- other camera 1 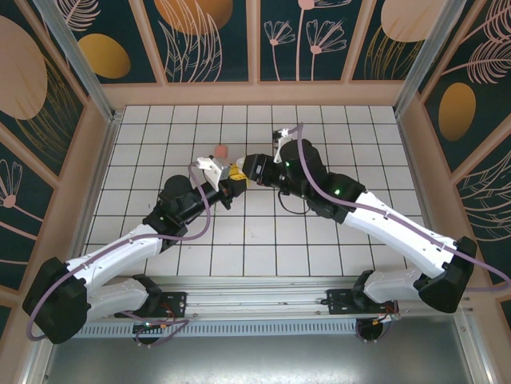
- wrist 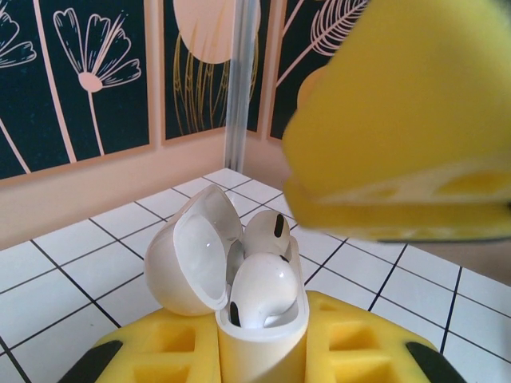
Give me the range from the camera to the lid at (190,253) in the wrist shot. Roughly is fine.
Maybe 3 inches.

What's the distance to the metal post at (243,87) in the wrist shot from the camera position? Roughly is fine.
I'd estimate 32 inches.

